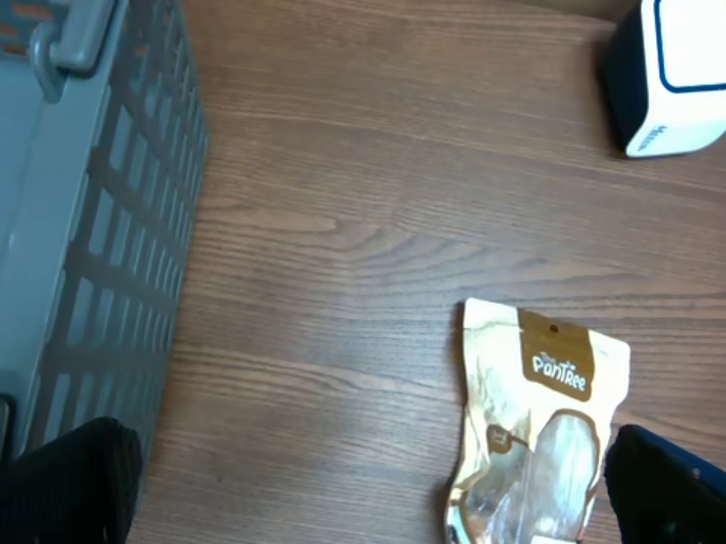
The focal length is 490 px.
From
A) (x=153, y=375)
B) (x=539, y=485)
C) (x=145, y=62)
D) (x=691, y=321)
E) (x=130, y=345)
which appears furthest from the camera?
(x=691, y=321)

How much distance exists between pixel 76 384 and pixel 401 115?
349mm

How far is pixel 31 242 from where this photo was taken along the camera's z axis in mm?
151

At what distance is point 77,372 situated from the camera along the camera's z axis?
0.189m

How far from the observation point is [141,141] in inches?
8.93

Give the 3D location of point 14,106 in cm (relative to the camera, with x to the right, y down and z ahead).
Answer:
(-28.3, -13.4, 39.8)

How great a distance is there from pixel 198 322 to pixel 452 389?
0.700 ft

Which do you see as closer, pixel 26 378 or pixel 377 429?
pixel 26 378

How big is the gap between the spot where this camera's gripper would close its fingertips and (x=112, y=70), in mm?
157

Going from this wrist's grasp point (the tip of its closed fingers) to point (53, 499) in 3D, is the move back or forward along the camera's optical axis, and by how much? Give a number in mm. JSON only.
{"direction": "back", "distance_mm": 20}

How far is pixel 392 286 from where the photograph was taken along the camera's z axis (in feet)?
1.363

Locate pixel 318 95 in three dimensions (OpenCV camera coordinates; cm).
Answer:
(-4.0, -15.9, 44.4)

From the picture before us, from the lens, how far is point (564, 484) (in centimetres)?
36.9

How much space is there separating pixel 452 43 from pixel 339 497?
41.6 cm

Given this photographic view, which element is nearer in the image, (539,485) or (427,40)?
(539,485)

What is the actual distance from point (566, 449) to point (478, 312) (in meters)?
0.124

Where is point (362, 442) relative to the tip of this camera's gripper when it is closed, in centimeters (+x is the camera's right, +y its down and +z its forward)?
(-0.1, 10.1, 29.4)

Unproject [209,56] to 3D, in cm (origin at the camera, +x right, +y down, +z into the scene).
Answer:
(-13.8, -19.4, 44.2)

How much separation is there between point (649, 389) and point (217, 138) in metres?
0.432

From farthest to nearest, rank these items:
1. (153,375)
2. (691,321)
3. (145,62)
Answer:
(691,321) > (153,375) > (145,62)

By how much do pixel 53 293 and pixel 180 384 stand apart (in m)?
0.255

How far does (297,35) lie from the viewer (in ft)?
1.488

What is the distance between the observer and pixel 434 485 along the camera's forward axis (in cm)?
38.7

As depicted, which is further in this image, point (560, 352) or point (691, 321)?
point (691, 321)

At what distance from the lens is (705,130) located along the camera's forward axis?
0.408 metres

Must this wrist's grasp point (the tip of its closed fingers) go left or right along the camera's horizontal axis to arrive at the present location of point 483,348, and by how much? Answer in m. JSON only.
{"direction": "right", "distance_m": 0.093}

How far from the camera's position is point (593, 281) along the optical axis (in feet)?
1.414
